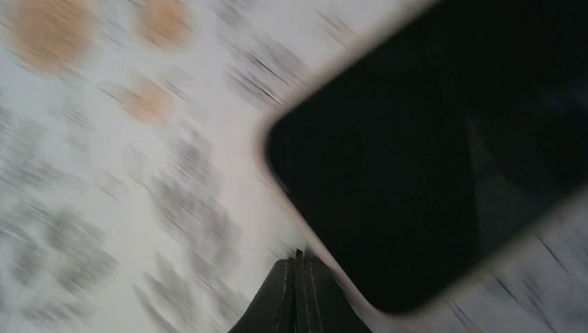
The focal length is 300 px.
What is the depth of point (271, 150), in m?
0.096
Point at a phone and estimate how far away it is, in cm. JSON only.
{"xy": [423, 155], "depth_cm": 8.6}
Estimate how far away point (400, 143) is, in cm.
8.6
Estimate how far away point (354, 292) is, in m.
0.096
